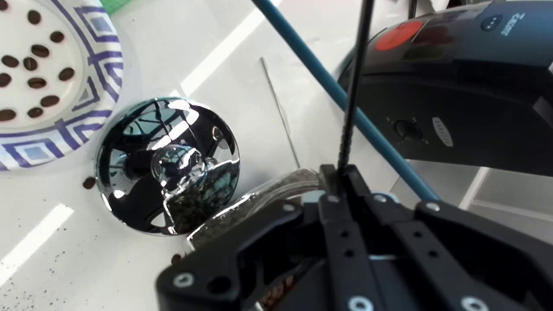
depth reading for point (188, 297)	0.080m.
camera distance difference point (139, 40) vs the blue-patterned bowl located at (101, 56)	0.038m.
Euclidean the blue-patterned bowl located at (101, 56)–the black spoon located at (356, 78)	0.198m.
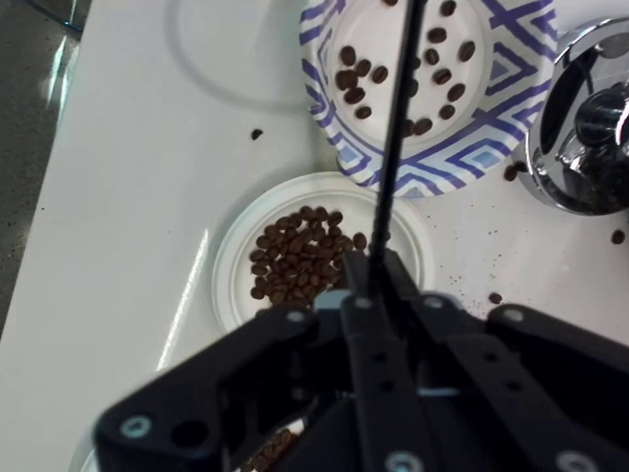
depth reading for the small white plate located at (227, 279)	0.304m.
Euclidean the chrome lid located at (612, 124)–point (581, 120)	0.022m.
